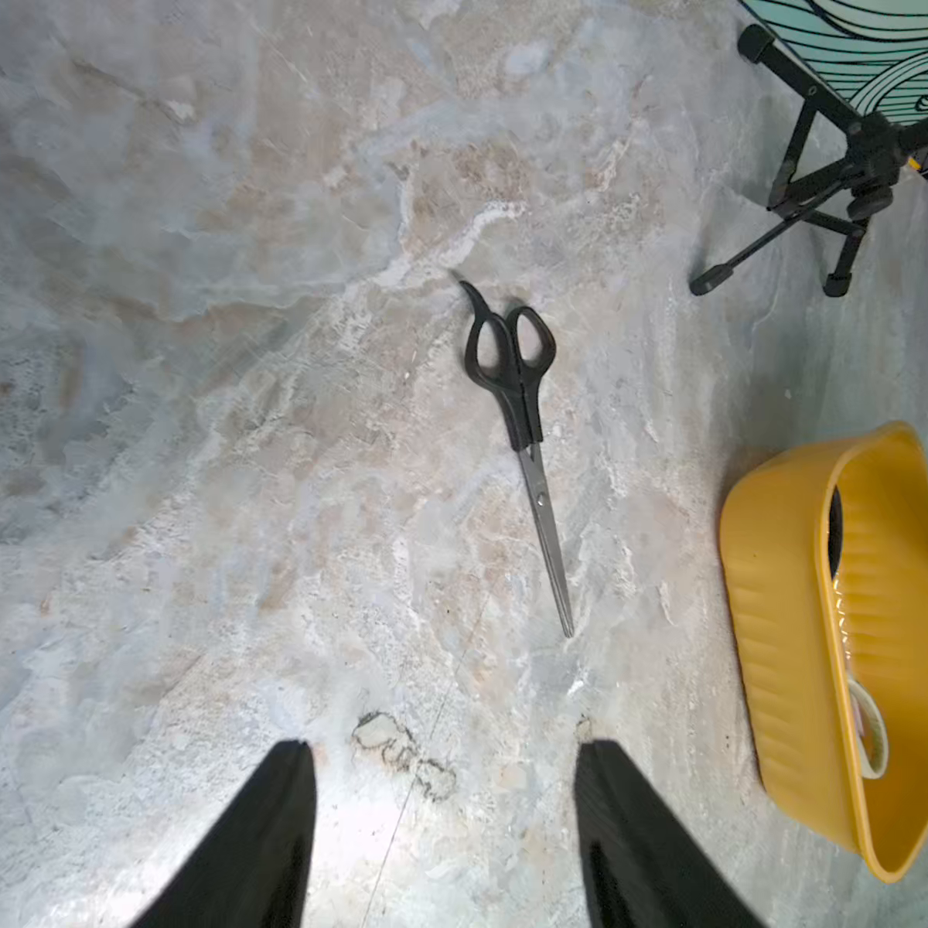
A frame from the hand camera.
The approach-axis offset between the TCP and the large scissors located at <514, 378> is 16.9 cm.
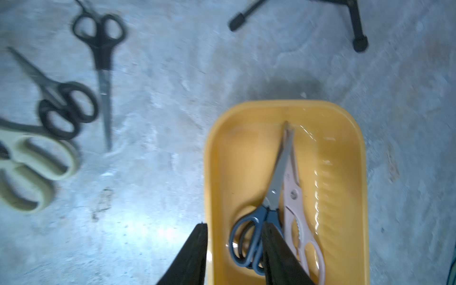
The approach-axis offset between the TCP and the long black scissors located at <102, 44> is 15.7 cm.
